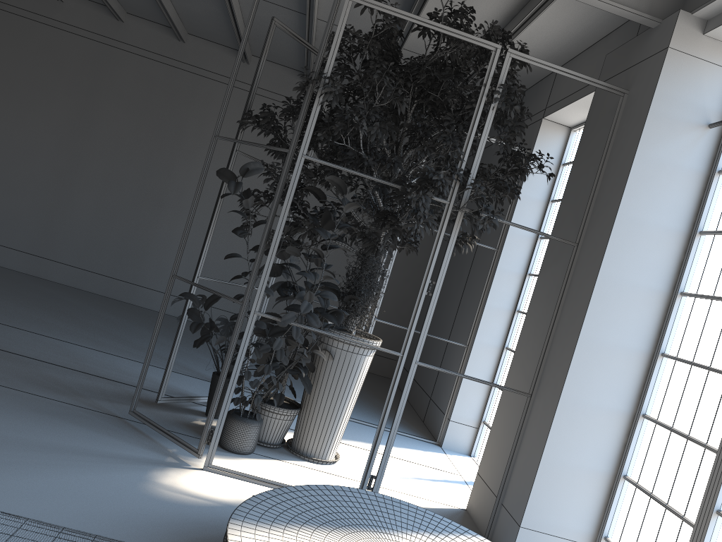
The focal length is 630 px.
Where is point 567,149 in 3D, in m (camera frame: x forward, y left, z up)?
(6.82, -2.26, 1.32)

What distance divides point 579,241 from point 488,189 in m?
1.00

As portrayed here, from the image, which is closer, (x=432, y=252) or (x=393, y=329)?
(x=432, y=252)

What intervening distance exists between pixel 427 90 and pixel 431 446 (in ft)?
12.6

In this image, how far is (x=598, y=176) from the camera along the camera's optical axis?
4485 millimetres

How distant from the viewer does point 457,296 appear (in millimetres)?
8000

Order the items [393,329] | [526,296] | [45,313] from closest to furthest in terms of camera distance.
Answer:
[526,296] → [45,313] → [393,329]

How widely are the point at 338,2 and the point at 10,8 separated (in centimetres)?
770

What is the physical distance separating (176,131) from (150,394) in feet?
17.9

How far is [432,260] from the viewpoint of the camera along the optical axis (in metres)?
4.38

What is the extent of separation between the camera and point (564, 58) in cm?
649

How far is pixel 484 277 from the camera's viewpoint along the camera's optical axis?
7.17 m

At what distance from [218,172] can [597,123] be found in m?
2.90

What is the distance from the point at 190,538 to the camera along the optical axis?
10.9 feet

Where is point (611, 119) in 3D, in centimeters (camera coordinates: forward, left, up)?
(461, -185, 112)

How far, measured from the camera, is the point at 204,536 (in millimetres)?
3400

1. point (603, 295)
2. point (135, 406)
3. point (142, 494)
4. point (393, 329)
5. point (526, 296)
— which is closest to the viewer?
point (142, 494)

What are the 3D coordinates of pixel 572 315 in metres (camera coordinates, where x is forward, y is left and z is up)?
(4.30, -1.45, -0.30)

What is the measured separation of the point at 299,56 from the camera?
30.2 feet

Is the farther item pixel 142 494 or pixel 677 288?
pixel 677 288

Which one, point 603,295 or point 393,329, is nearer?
point 603,295

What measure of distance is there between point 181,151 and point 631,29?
22.6ft

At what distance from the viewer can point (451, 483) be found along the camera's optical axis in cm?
570
